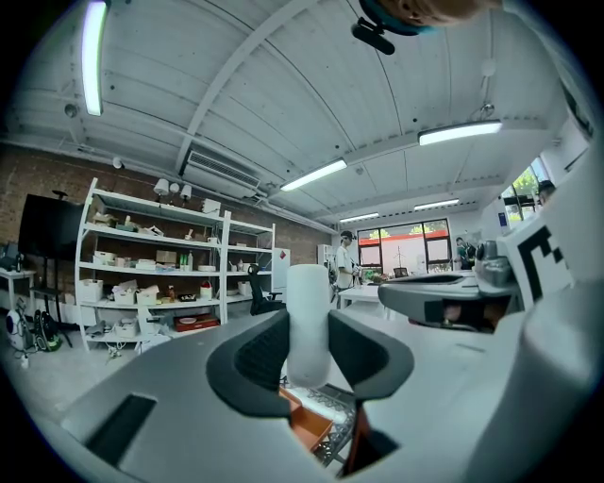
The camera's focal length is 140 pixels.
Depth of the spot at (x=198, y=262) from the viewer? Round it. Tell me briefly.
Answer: I'd say 2.2 metres.
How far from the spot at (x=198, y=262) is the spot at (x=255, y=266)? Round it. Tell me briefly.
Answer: Estimated: 1.1 metres.
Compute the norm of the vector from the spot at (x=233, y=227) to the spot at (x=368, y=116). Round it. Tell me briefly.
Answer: About 2.7 metres apart.
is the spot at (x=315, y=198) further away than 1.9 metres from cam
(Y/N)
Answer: Y
